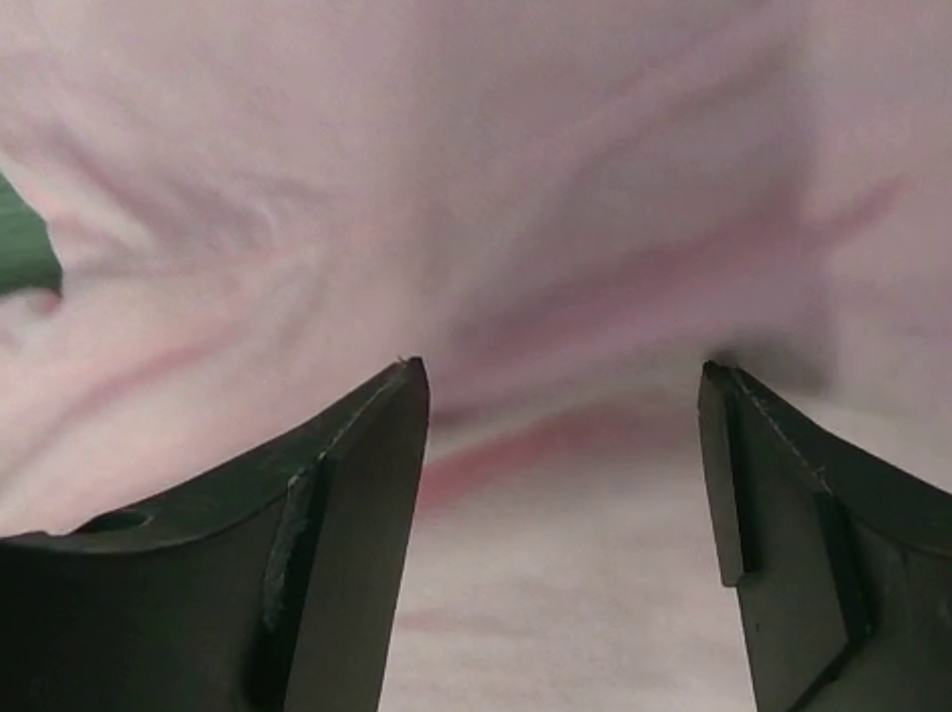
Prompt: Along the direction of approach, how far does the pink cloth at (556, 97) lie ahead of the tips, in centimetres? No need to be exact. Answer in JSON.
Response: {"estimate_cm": 4}

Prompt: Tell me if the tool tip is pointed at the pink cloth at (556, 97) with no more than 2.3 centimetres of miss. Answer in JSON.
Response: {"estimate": false}

